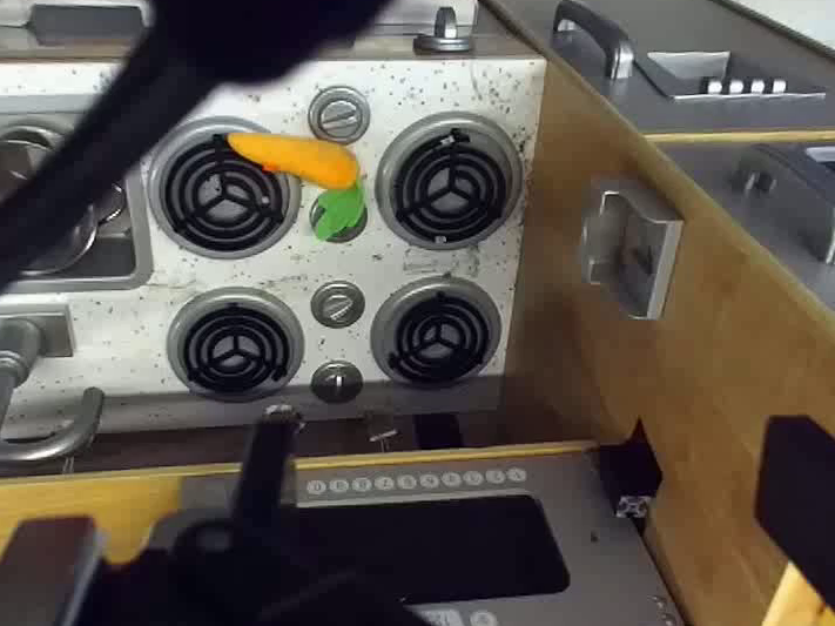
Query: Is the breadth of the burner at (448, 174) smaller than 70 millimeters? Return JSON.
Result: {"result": false}
